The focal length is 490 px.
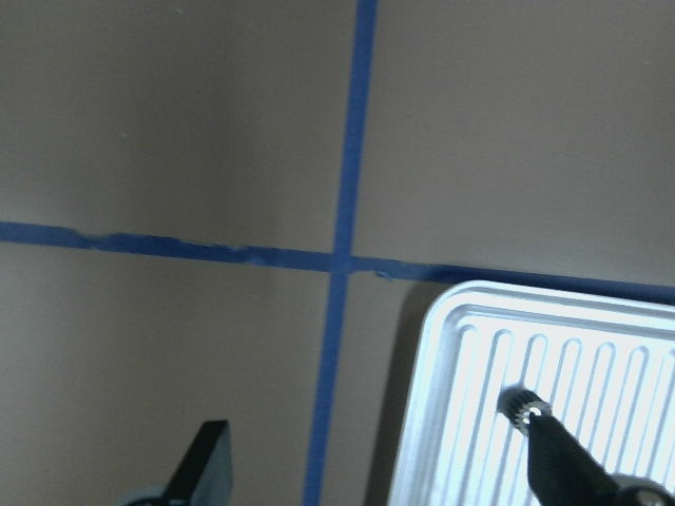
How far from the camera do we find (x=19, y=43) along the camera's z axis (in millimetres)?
228

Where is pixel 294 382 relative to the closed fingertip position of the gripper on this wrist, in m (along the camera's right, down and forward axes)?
(-0.035, 0.010, 0.098)

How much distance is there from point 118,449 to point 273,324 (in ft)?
0.344

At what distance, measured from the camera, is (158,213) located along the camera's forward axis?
0.242m

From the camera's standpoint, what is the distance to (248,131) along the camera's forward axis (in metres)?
0.241

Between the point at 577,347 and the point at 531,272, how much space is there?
0.161 feet

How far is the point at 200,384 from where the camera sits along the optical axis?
255 millimetres

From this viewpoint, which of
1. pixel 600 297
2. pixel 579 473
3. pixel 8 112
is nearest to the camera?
pixel 579 473

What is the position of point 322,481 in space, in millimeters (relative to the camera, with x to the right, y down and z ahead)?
(-10, 124, 266)

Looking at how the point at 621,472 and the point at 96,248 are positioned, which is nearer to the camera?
the point at 96,248

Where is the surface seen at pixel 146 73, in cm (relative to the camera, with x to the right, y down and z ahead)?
(-9.2, -8.6, 23.4)

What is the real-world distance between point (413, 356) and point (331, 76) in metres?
0.150

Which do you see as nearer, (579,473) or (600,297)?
(579,473)

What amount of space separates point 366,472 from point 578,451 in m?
0.168

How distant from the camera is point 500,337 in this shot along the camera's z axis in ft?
0.856

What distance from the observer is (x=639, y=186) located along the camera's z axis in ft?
0.851

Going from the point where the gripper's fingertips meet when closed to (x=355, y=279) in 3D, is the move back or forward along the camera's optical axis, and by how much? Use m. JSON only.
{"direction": "forward", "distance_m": 0.094}

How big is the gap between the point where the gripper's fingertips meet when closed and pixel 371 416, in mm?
108

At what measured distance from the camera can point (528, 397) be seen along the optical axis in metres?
0.259

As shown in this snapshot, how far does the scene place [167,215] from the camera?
243 mm

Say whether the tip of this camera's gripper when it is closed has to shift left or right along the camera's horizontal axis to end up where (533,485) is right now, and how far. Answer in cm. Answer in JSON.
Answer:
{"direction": "right", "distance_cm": 4.4}

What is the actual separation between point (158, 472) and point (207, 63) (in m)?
0.211

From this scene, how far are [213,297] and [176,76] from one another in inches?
4.31

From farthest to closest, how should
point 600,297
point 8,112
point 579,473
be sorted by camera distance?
point 600,297 → point 8,112 → point 579,473

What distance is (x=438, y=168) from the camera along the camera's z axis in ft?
0.819

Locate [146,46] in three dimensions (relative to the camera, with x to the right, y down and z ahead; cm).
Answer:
(-9.2, -9.8, 23.2)
